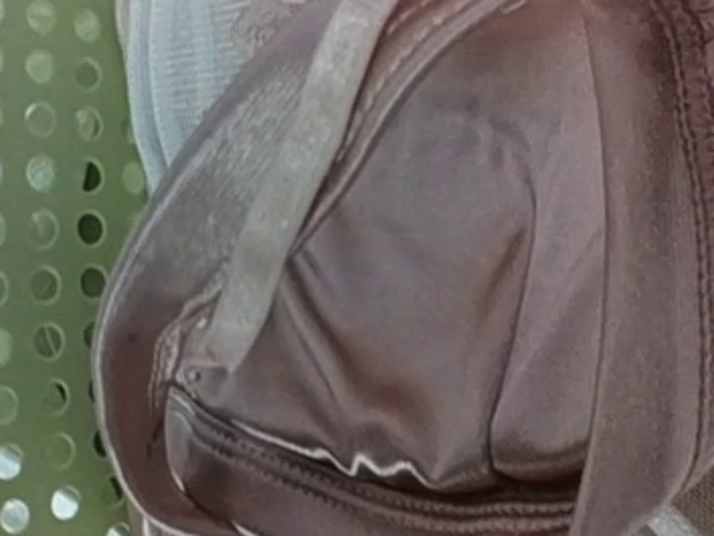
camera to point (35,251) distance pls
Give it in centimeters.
Approx. 17 centimeters.
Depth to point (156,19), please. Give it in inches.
Approx. 6 inches.
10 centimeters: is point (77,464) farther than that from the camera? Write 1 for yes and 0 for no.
1
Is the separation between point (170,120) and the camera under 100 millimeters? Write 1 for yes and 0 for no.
0
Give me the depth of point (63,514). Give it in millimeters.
Approx. 168 millimeters.
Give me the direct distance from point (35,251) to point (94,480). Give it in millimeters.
Approx. 65 millimeters.
